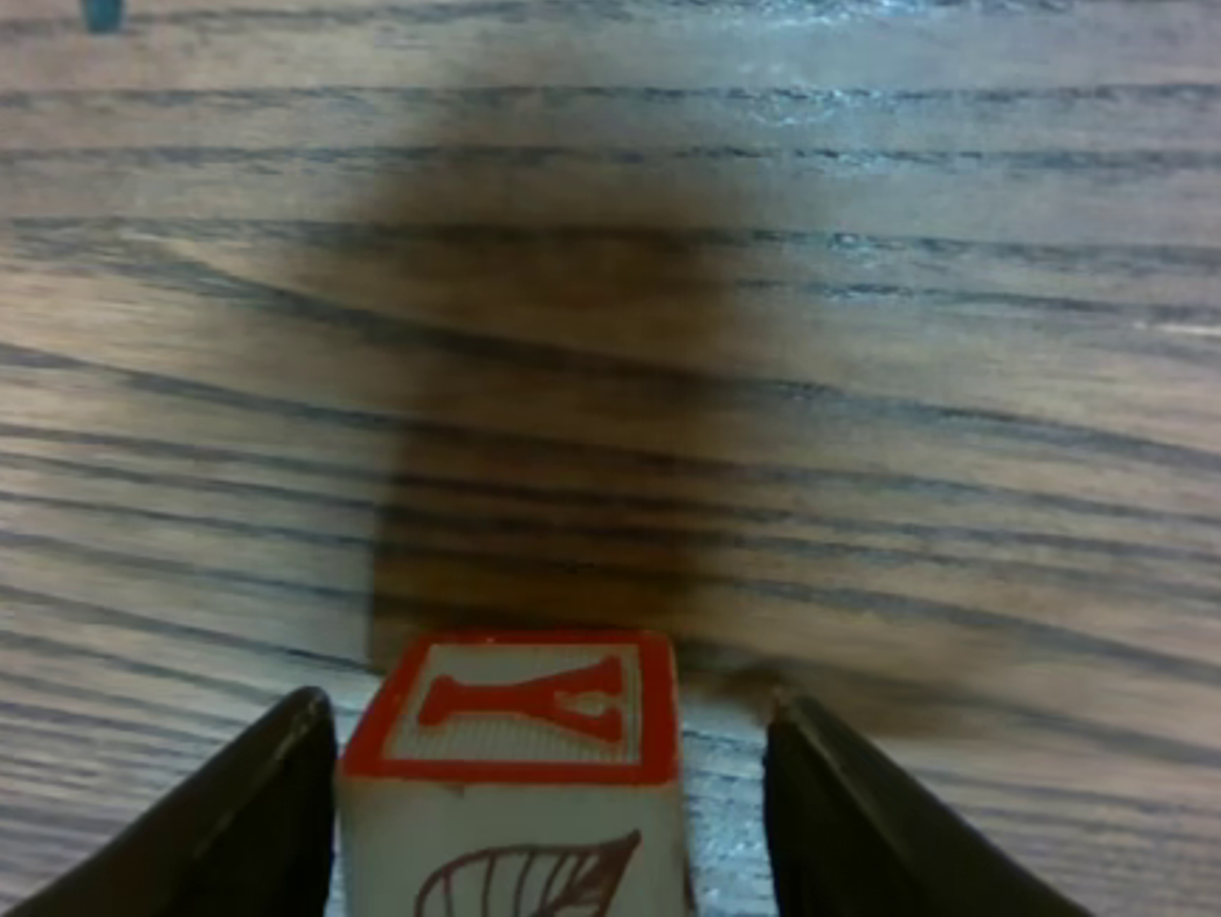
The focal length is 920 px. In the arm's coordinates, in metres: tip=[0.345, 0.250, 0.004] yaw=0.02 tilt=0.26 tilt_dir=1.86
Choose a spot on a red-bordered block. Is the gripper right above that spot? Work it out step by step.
Red-bordered block: pixel (507, 707)
Where the gripper would land: (544, 741)
Offset right in the picture: about -0.003 m
Offset up in the picture: about 0.008 m
Picture right, in the arm's axes = (cos(yaw), sin(yaw)) = (cos(0.02), sin(0.02)) = (1.000, 0.020)
Picture up, in the arm's axes = (-sin(yaw), cos(yaw)) = (-0.020, 1.000)
Move = offset right * picture right + offset up * picture up = -0.003 * (1.000, 0.020) + 0.008 * (-0.020, 1.000) = (-0.003, 0.008) m
New position = tip + move = (0.345, 0.250) + (-0.003, 0.008) = (0.342, 0.258) m
Distance to move = sqrt((-0.003)^2 + 0.008^2) = 0.009 m
Lined up (within 0.02 m)? 0.009 < 0.02, so yes
